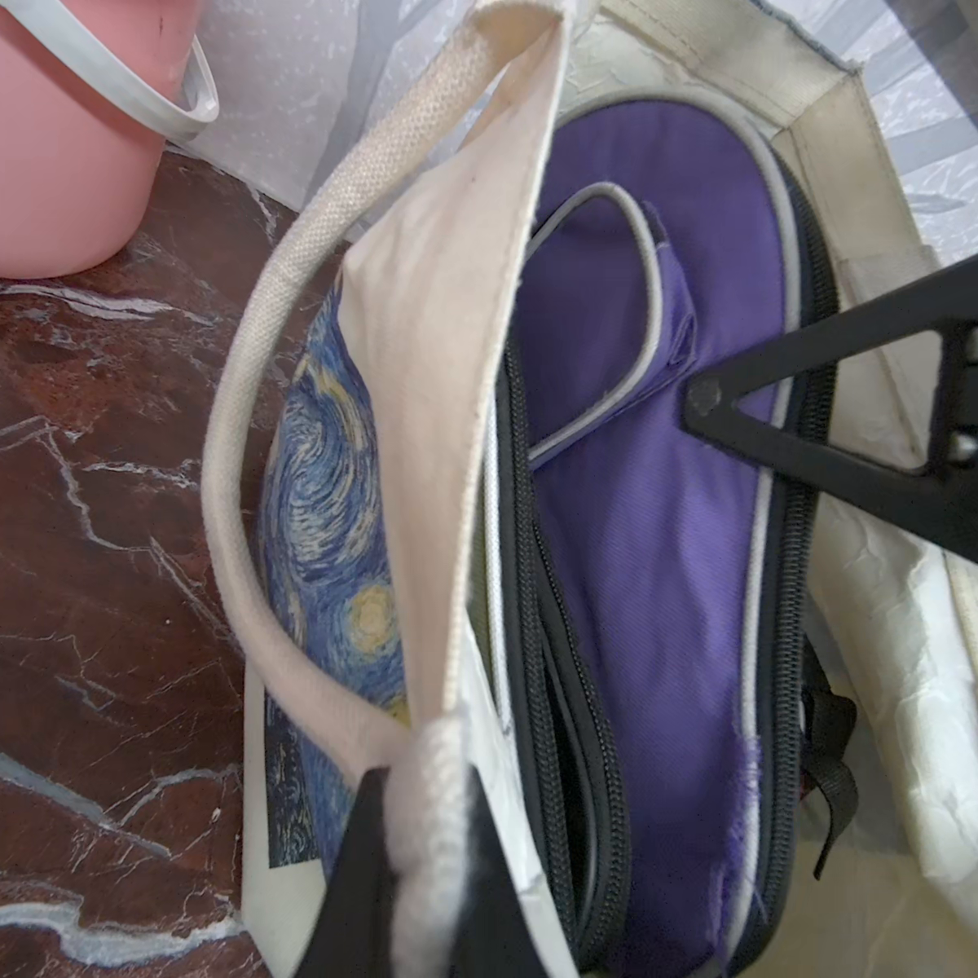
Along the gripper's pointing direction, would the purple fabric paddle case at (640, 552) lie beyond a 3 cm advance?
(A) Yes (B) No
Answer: (A)
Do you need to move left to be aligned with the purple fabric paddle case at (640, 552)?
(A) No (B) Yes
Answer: (A)
